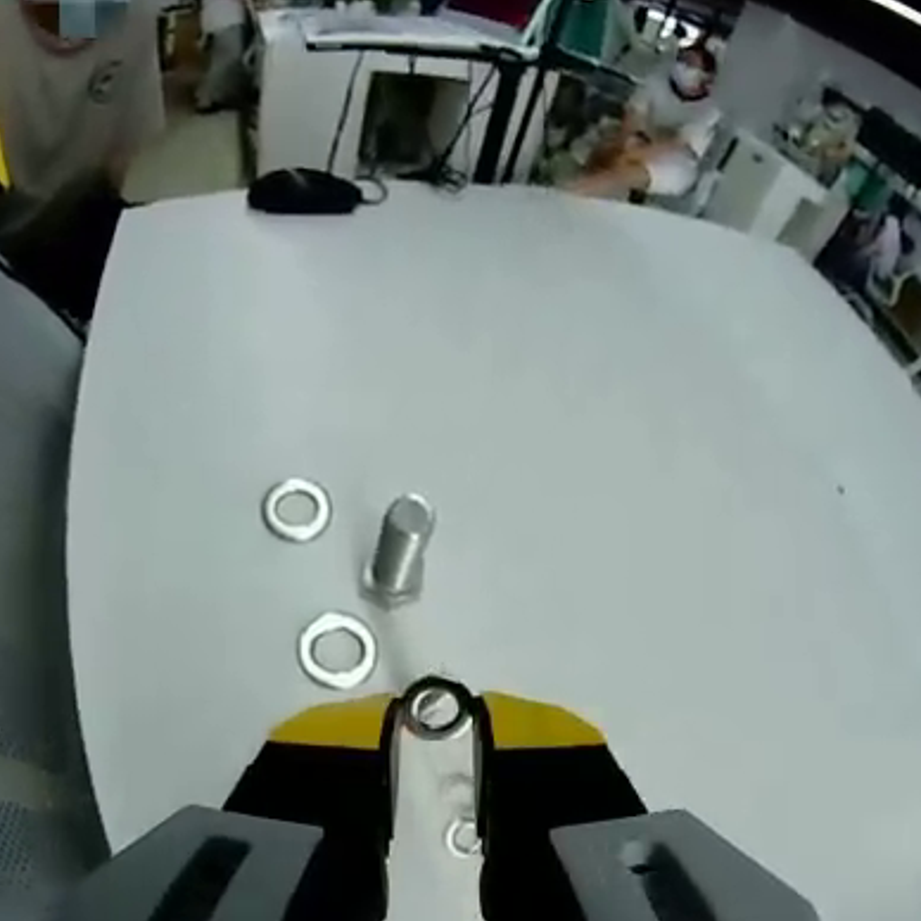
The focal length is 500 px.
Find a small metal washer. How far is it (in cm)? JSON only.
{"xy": [335, 623], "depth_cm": 22.5}
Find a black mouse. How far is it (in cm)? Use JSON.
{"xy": [288, 191], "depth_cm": 41.5}
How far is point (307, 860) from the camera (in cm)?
4.9
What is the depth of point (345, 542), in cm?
25.2
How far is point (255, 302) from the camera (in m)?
0.35
